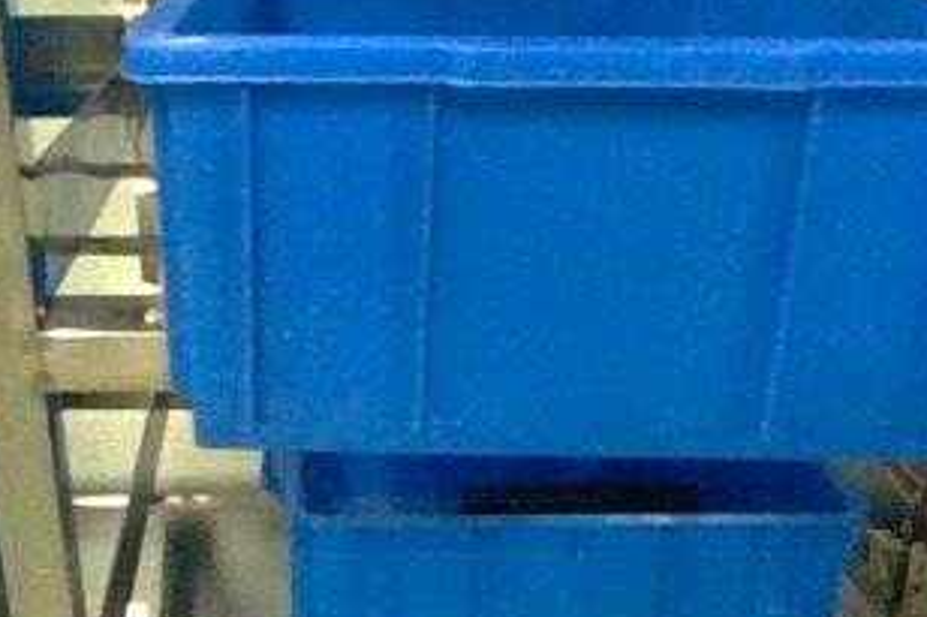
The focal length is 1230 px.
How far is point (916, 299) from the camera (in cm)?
46.9
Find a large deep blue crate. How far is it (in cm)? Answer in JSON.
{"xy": [516, 185], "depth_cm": 45.3}
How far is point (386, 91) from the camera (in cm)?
43.8
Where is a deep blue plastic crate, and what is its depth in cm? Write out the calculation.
Position in the image: (434, 603)
Edges: (293, 580), (841, 580)
Apparent size = 841 - 293 = 548 px
Actual size ~ 41.0 cm
Distance from the camera = focal length * actual size / apparent size = 1230 * 41.0 / 548 = 92.0 cm
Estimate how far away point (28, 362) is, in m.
0.642
